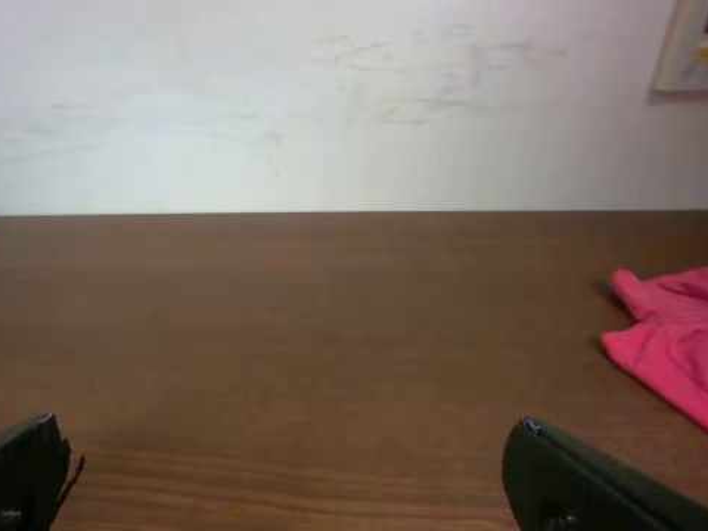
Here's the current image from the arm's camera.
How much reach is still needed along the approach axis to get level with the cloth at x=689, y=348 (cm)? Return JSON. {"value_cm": 21.6}
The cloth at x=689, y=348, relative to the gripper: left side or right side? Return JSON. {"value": "right"}
